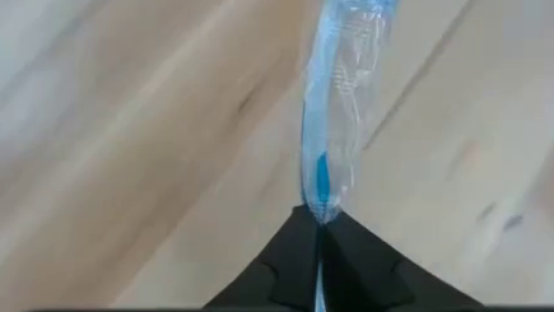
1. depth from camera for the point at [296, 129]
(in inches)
It's 6.9 in away.
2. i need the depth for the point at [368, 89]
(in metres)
0.186 m, roughly.
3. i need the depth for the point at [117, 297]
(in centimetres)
The camera is 15.2 cm from the point at [117, 297].
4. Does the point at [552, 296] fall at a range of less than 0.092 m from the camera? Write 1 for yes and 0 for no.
0
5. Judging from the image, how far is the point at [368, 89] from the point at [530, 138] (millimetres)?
roughly 102 mm
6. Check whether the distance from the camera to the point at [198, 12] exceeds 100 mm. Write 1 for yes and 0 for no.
1
